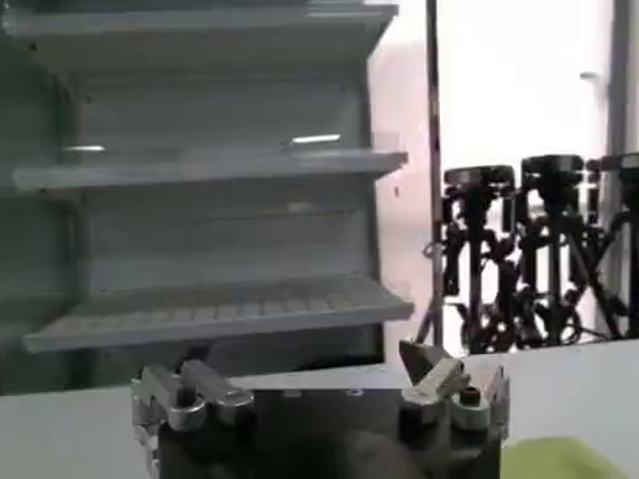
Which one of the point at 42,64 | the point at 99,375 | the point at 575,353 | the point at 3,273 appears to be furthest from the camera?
the point at 99,375

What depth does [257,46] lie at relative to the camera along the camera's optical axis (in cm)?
112.5

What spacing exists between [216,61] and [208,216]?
0.454 meters

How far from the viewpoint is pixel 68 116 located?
48.72 inches

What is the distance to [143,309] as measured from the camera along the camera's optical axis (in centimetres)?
111.4

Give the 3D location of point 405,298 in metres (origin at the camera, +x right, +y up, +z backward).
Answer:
(0.216, -0.151, -1.110)

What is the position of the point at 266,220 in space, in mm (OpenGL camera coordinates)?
(-170, 59, -1342)

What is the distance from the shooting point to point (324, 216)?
54.08 inches

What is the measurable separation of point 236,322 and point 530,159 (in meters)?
0.921

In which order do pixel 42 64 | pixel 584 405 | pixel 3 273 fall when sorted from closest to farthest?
pixel 584 405, pixel 3 273, pixel 42 64

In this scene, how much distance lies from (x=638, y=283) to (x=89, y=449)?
153.4 centimetres

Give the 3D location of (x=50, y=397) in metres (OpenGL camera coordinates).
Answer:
(-0.316, -0.186, -0.476)

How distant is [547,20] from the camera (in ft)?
5.710

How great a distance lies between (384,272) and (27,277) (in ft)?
3.370

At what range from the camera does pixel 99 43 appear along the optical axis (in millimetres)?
1008

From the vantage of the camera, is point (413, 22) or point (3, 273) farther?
point (413, 22)

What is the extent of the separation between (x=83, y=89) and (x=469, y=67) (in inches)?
53.81

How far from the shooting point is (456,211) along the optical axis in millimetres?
1292

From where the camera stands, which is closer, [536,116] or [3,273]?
[3,273]

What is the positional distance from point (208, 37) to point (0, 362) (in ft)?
2.845

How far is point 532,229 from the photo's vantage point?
1.235m

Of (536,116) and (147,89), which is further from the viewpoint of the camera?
(536,116)

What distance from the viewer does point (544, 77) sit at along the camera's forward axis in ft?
5.753
